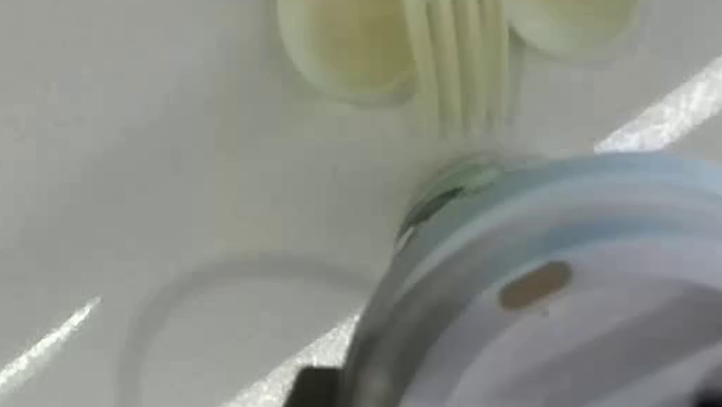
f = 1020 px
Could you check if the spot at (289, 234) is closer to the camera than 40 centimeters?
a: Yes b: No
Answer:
a
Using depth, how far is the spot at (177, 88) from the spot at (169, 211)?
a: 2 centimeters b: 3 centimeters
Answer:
b
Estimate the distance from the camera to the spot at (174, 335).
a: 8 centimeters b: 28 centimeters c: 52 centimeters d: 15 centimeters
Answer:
b
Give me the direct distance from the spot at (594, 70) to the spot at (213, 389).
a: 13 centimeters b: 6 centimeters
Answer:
a
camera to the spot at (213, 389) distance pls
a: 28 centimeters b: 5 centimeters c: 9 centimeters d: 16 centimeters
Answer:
a
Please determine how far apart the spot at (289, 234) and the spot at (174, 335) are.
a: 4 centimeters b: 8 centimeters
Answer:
a
